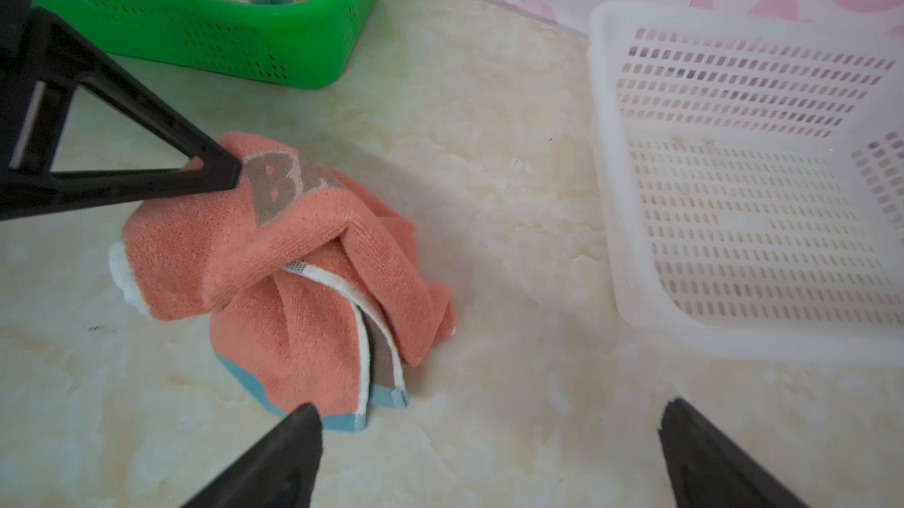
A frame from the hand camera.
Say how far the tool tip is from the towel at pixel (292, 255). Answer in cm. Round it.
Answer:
Something like 12 cm.
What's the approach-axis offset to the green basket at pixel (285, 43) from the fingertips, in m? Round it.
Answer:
Close to 0.26 m.
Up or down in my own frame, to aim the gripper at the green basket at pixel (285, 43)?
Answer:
For pointing at the green basket at pixel (285, 43), the required vertical shift in the end effector's frame is up.
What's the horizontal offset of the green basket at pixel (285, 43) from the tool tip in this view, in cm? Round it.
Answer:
16 cm left to line up with the green basket at pixel (285, 43).
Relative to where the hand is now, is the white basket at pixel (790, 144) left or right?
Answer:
The answer is right.
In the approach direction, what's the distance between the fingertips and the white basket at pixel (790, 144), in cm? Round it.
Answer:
Roughly 30 cm.
